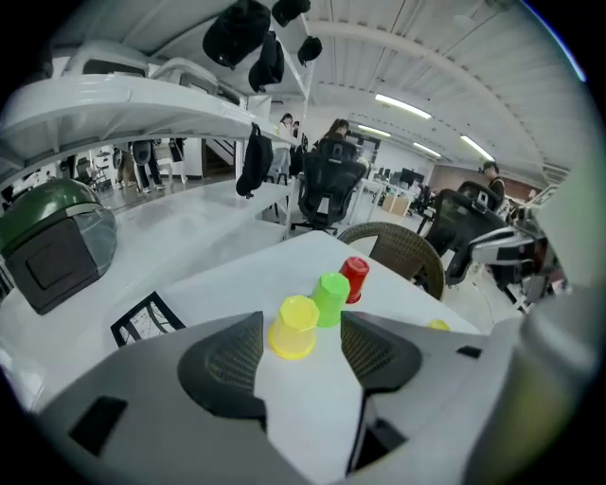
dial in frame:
0
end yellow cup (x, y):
(x=295, y=326)
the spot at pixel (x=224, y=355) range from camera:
2.1 inches
